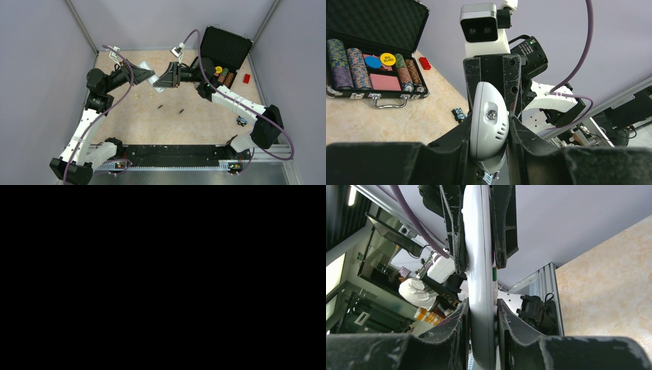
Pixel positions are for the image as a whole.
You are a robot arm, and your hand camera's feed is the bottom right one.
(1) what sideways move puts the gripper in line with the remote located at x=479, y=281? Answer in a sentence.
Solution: It's 0.2 cm to the left.
